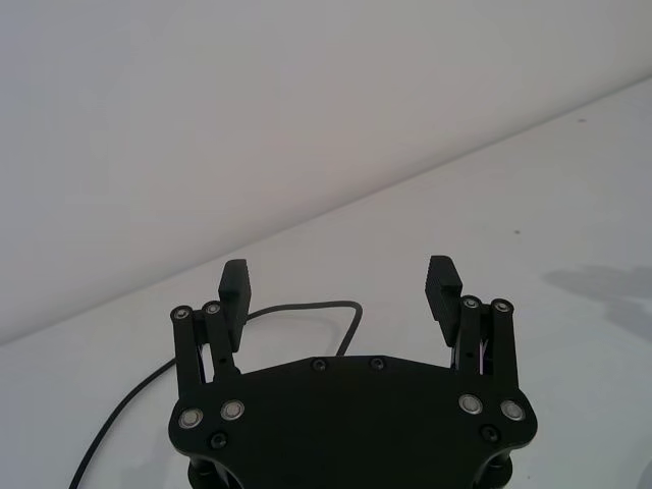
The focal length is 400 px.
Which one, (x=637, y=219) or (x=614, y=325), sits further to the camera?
(x=637, y=219)

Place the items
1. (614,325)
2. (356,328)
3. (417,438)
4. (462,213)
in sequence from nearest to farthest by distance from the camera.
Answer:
1. (417,438)
2. (614,325)
3. (356,328)
4. (462,213)

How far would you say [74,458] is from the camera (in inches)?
13.29

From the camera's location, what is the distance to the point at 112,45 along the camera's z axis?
38.0 cm

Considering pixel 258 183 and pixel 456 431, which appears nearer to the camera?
pixel 456 431

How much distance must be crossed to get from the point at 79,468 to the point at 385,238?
0.37m

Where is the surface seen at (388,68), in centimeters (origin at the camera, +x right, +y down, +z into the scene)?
(8.2, -22.9, 51.4)

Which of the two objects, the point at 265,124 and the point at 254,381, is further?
the point at 265,124

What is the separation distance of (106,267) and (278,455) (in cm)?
42.1

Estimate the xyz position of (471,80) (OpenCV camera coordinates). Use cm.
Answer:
(21.2, -23.9, 57.7)

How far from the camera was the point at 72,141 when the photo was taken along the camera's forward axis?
392 mm

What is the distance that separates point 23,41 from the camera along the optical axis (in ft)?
1.15

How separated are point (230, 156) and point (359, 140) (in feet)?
0.56

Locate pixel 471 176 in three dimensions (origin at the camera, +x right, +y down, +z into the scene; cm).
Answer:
(20.3, -9.6, 55.5)

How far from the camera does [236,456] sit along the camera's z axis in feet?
0.33

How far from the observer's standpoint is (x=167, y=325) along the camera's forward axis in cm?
46.1

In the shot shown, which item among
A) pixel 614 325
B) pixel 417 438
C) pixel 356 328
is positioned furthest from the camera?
pixel 356 328

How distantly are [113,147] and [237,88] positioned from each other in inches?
5.72

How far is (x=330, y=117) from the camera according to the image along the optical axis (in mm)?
503

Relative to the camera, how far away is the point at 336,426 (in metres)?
0.11

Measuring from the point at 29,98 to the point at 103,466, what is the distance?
0.33 metres

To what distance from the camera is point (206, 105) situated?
435 mm

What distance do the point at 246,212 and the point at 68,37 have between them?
24.4cm
